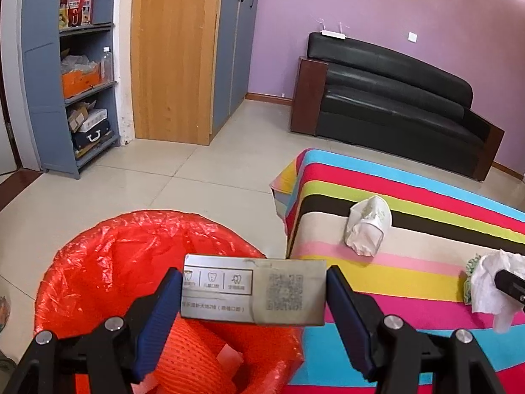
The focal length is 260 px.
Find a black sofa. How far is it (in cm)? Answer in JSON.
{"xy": [387, 105], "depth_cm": 158.3}
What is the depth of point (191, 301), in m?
0.105
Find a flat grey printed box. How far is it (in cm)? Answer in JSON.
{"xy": [254, 290], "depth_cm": 10.5}
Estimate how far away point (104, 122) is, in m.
1.255
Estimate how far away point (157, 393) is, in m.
0.278
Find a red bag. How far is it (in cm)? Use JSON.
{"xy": [120, 263], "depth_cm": 29.7}
